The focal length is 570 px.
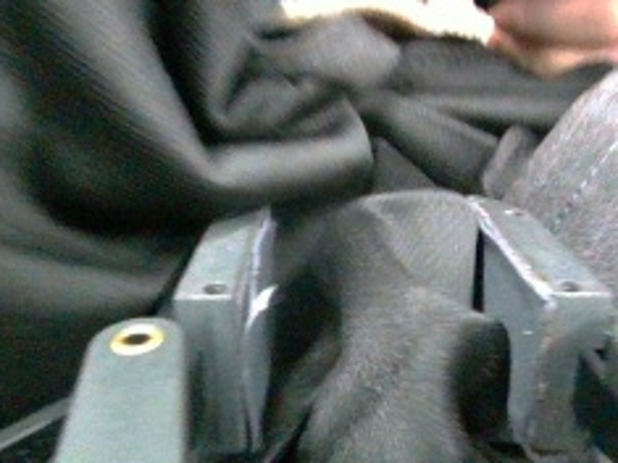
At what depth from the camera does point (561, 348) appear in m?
0.08

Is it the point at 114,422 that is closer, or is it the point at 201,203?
the point at 114,422

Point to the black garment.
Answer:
(19, 101)

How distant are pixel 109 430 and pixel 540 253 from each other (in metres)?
0.06

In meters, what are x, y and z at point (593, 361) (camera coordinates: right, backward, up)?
(0.037, -0.074, -0.017)

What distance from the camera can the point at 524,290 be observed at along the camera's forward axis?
0.265ft

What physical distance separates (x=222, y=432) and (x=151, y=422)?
0.080 ft

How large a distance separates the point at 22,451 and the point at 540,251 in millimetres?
75

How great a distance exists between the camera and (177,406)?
6.1cm

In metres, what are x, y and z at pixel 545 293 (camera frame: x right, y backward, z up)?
(0.031, -0.076, -0.008)

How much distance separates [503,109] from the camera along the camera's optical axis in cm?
15.5

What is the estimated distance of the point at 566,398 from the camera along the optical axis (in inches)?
3.07

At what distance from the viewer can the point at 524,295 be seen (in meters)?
0.08

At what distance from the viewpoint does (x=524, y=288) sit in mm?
81

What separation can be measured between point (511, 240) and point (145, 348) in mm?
57

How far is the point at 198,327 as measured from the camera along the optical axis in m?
0.08

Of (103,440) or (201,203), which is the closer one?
(103,440)
